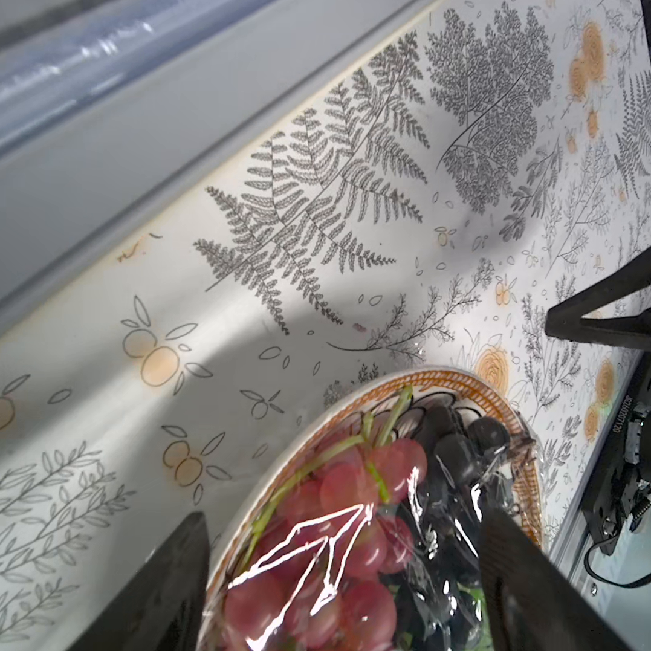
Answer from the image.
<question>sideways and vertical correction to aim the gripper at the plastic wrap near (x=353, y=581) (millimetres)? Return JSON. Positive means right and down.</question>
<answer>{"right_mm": 4, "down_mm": 54}</answer>
